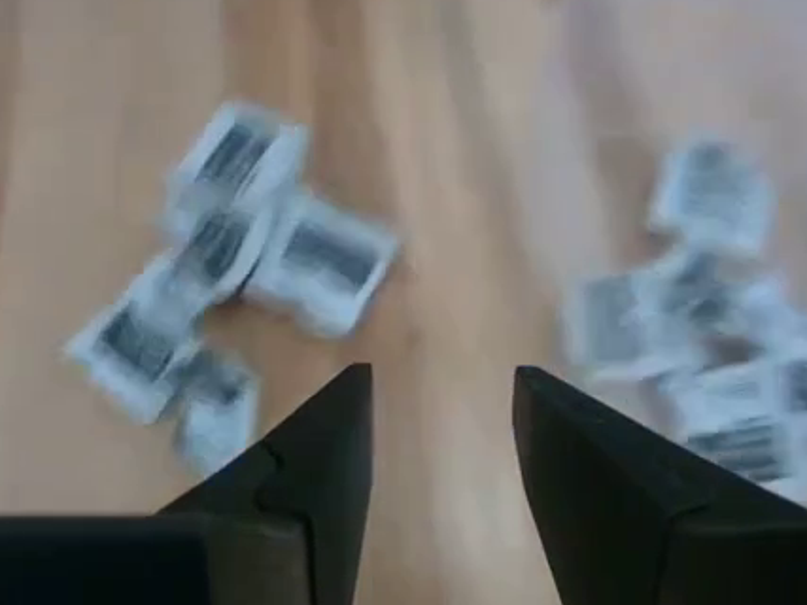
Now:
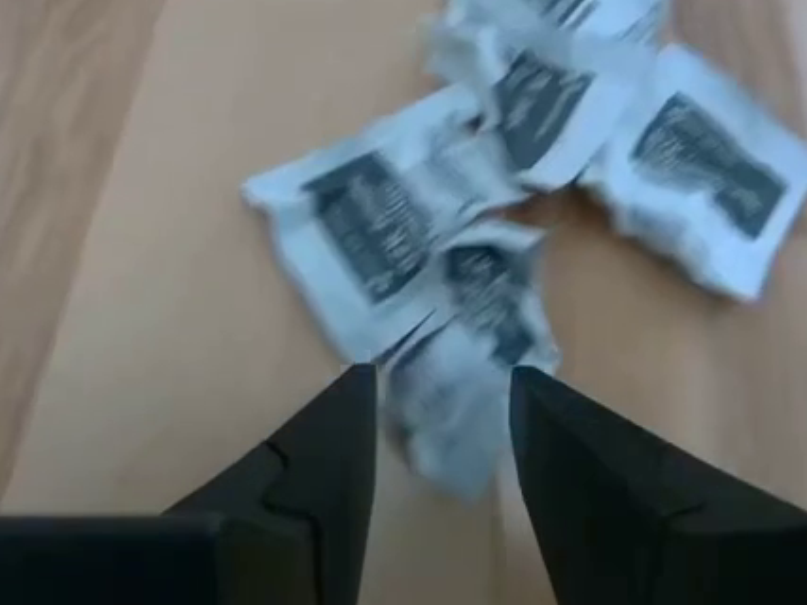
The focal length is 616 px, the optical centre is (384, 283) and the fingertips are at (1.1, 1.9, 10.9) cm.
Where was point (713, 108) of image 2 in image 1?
[324, 224]
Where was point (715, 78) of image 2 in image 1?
[324, 206]
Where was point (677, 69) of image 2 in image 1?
[300, 204]
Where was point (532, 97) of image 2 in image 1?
[218, 240]
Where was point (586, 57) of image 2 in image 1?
[251, 209]
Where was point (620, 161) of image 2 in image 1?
[271, 268]
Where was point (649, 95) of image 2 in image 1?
[286, 223]
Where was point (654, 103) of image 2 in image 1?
[289, 227]
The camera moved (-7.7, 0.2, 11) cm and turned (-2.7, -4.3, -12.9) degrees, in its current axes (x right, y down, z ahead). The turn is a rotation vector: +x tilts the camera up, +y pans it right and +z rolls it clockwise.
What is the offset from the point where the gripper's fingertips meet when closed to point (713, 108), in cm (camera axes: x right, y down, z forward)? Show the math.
Match in image 1: (324, 224)
Lens distortion: small
With the camera's turn undone = (324, 224) rotated by (2.7, 4.3, 12.9) degrees = (388, 188)
Disparity in x = 388 - 713 = -325 px
Pixels from centre = 388 - 384 = 4 px
Depth = (focal length · move right - pixels from centre · move ahead) / disparity = (616 · (-7.7) - 4 · 11) / (-325) = (-4743.2 - 44) / (-325) = -4787.2 / (-325) = 14.7 cm
Right of the camera = (x - centre x) · depth / focal length = (713 - 384) · 14.7 / 616 = 7.9 cm
Down from the camera = (y - centre y) · depth / focal length = (108 - 283) · 14.7 / 616 = -4.2 cm
From the fingertips = (right, down, depth) - fingertips = (7.9, -4.2, 14.7) - (1.1, 1.9, 10.9) = (6.8, -6.1, 3.8) cm
Between the fingers? no
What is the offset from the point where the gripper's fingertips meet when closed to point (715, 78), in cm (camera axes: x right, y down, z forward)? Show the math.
Match in image 1: (324, 206)
Lens distortion: small
With the camera's turn undone = (324, 206) rotated by (2.7, 4.3, 12.9) degrees = (392, 171)
Disparity in x = 392 - 715 = -323 px
Pixels from centre = 392 - 384 = 8 px
Depth = (focal length · move right - pixels from centre · move ahead) / disparity = (616 · (-7.7) - 8 · 11) / (-323) = (-4743.2 - 88) / (-323) = -4831.2 / (-323) = 15.0 cm
Right of the camera = (x - centre x) · depth / focal length = (715 - 384) · 15.0 / 616 = 8.1 cm
Down from the camera = (y - centre y) · depth / focal length = (78 - 283) · 15.0 / 616 = -5.0 cm
From the fingertips = (right, down, depth) - fingertips = (8.1, -5.0, 15.0) - (1.1, 1.9, 10.9) = (7.0, -6.9, 4.1) cm
Between the fingers? no
